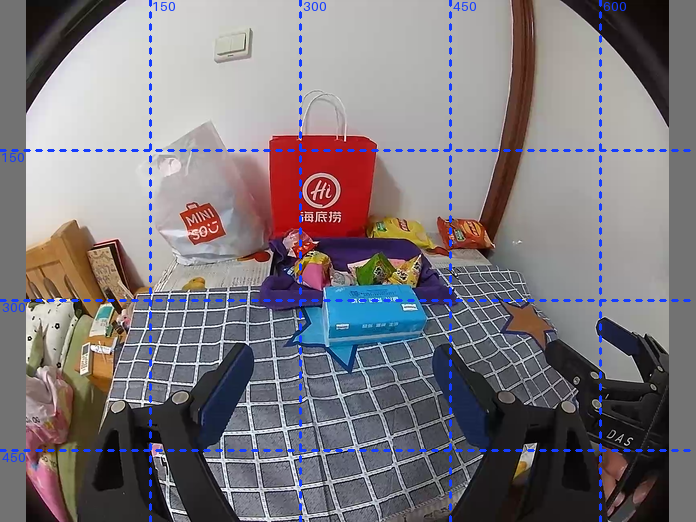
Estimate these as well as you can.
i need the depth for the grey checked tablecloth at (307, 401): Roughly 11.5 inches.
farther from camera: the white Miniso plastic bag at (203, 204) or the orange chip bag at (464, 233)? My answer is the orange chip bag.
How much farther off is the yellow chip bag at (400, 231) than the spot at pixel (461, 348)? by 10.2 inches
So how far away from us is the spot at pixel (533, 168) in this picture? It's about 20.3 inches away.
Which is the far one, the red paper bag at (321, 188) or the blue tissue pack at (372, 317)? My answer is the red paper bag.
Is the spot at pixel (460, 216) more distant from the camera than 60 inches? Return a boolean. false
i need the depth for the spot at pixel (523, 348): It's about 14.6 inches away.
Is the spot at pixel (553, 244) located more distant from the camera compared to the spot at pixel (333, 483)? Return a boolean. true
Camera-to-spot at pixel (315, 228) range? 22.7 inches, roughly.
